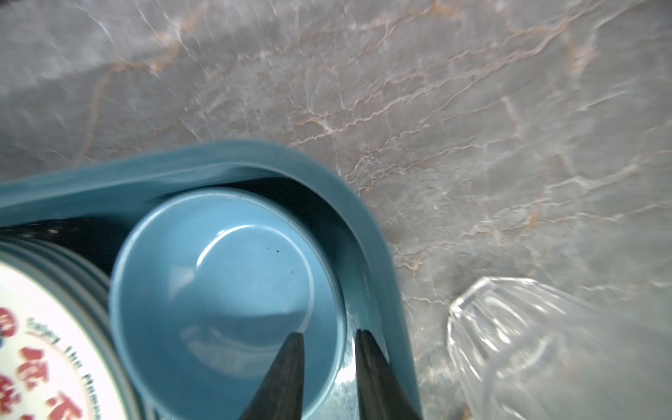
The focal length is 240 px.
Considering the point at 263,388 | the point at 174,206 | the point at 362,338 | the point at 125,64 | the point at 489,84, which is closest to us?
the point at 263,388

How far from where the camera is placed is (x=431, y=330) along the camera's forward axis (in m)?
0.146

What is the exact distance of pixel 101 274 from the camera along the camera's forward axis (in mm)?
137

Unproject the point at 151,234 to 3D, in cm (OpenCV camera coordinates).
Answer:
(-8.6, 1.2, 11.4)

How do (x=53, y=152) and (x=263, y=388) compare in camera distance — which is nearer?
(x=263, y=388)

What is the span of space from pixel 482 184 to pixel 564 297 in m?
0.077

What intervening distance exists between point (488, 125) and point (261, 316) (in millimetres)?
170

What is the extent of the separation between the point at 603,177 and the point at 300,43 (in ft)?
0.599

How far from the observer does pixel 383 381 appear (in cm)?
6.6

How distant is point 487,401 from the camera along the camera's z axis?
0.147 metres

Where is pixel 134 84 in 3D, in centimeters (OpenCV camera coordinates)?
(-12.7, -7.6, 15.4)

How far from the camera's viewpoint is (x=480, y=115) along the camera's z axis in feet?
0.431

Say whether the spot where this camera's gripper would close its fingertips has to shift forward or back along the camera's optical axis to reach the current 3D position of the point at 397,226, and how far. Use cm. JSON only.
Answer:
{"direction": "forward", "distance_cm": 4.8}

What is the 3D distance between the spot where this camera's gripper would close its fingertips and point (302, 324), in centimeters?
5.5

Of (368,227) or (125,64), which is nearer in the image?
(368,227)

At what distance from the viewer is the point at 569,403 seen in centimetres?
14.1

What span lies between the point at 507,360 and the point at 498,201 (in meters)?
0.091

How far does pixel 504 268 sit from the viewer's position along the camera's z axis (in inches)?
5.42

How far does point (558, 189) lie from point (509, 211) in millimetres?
27

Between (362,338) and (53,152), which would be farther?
(53,152)

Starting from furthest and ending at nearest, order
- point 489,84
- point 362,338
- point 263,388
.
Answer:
1. point 489,84
2. point 362,338
3. point 263,388

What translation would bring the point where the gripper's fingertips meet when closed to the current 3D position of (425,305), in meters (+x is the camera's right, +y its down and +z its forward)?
(0.062, 0.006, 0.051)

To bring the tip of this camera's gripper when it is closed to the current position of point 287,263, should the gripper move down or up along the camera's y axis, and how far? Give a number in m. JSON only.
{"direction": "up", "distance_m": 0.019}

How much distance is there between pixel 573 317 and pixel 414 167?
12.3 centimetres

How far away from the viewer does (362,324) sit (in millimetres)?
139

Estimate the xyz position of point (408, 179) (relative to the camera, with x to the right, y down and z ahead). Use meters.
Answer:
(0.048, -0.016, 0.139)

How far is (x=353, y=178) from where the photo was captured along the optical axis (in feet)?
0.469
